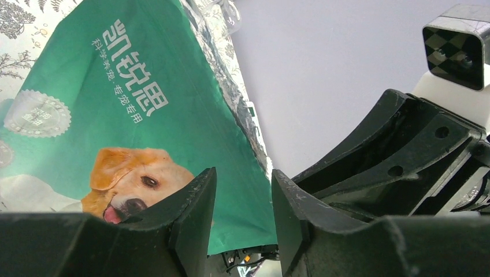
<question>Should the end effector go left or right so it's aligned with the teal bag at 94,80?</question>
<answer>left</answer>
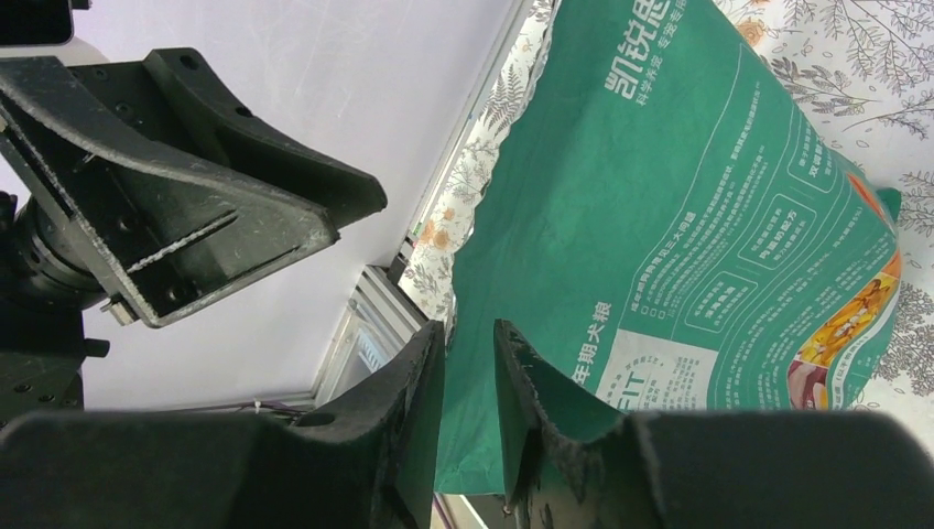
<question>Should the end effector go left or right so it's aligned with the teal bag at 679,250?</question>
<answer>right</answer>
